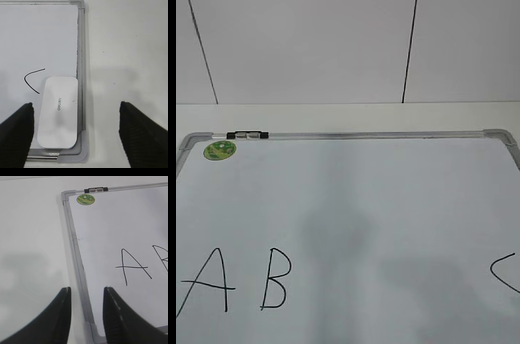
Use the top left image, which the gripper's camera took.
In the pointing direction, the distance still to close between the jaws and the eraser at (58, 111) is 131 mm.
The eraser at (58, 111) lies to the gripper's left.
